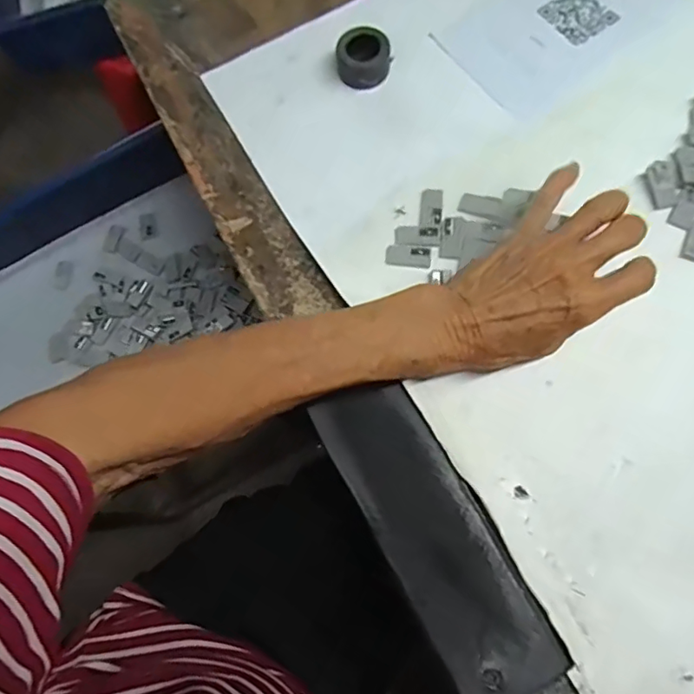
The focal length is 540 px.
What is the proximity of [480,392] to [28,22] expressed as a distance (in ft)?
1.88

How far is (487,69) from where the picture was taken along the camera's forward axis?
0.39m

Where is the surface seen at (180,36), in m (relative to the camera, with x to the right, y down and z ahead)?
(-0.128, -0.239, 0.415)

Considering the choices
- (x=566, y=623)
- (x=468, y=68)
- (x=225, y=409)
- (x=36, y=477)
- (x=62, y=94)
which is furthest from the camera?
(x=62, y=94)

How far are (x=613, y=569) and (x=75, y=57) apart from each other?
2.352 ft

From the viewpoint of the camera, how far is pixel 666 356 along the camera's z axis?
328mm

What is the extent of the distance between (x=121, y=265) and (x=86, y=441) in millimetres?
373

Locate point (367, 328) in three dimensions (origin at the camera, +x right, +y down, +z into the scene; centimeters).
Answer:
(1.1, -1.0, 28.4)

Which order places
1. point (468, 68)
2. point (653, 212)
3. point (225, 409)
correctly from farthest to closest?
point (468, 68) → point (653, 212) → point (225, 409)

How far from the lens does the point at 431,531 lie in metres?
0.30

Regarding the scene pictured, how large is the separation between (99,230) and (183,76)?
0.728 ft

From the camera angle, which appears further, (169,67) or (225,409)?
(169,67)

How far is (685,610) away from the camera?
285 millimetres

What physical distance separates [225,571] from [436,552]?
31.3 cm

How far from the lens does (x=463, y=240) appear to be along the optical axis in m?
0.35

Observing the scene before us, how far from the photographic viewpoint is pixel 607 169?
36.5 centimetres

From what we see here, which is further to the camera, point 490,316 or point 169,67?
point 169,67

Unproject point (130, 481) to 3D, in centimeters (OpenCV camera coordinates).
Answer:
(-10.0, 6.3, 25.0)

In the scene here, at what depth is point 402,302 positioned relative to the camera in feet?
0.96

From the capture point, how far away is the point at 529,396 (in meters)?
0.32

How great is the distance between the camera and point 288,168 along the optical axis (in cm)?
37.6

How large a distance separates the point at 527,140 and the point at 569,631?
30.7cm
